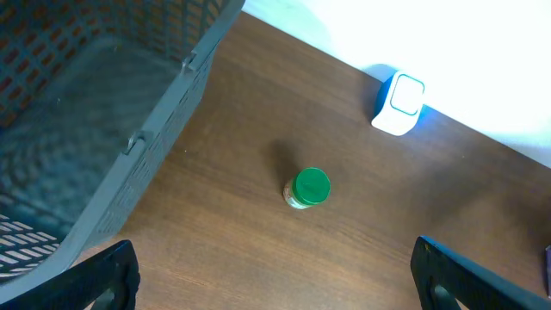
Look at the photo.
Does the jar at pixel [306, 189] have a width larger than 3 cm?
Yes.
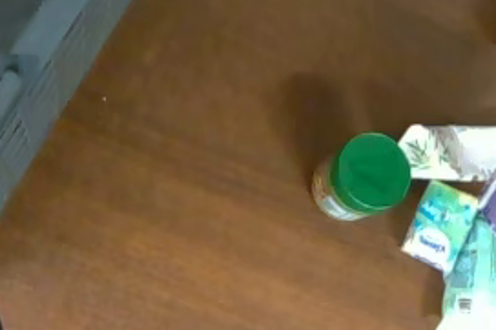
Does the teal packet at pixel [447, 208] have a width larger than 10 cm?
No.
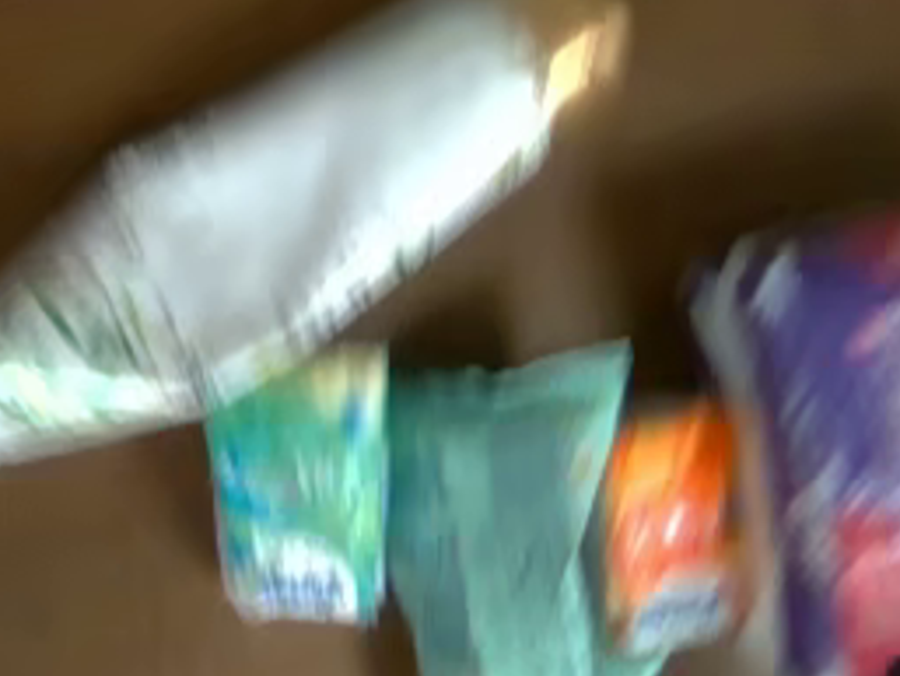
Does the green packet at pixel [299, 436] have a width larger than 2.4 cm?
Yes.
